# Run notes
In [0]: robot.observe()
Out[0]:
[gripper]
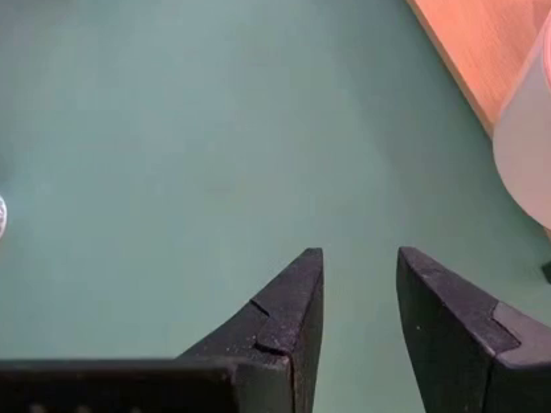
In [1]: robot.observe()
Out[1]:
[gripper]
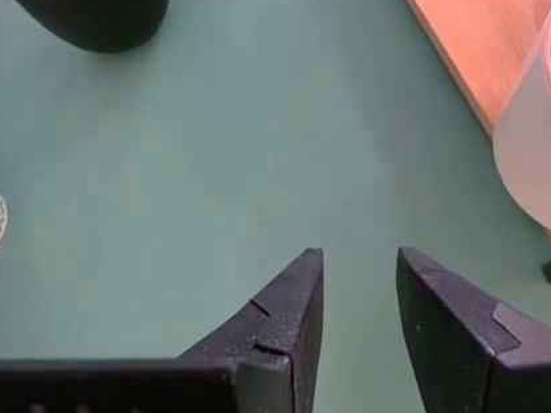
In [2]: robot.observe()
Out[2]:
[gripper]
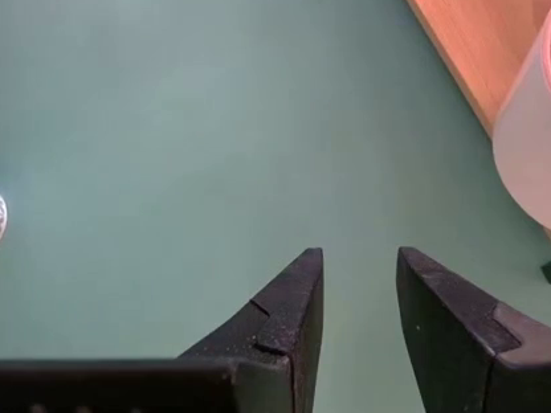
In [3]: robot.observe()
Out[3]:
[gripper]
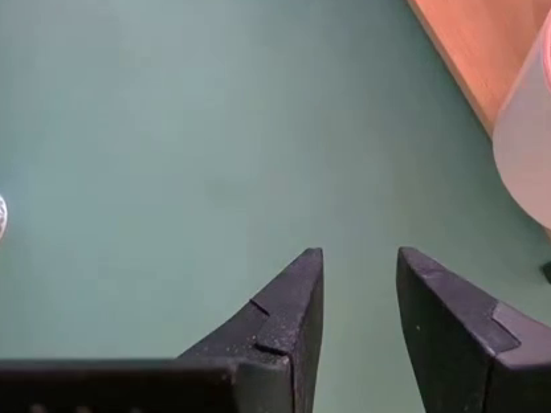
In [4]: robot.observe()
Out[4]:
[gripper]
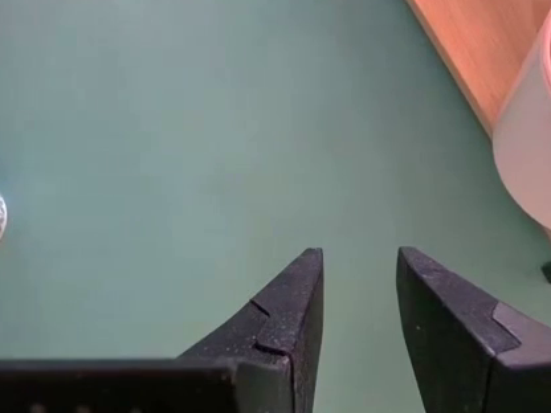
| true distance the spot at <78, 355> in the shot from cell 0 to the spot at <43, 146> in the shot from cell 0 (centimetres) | 17.4 |
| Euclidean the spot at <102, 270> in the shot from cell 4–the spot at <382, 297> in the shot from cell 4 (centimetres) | 20.3 |
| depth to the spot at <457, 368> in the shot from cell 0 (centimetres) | 6.9 |
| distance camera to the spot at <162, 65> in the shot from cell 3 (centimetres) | 36.9 |
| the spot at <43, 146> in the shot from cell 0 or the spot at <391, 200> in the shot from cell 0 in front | spot at <391, 200> in the shot from cell 0 |
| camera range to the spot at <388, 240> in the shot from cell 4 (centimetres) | 27.8 |
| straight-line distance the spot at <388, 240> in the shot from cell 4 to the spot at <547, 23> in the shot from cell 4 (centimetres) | 16.5 |
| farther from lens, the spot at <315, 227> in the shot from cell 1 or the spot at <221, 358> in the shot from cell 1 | spot at <315, 227> in the shot from cell 1 |
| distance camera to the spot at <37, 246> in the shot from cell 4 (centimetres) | 35.3 |
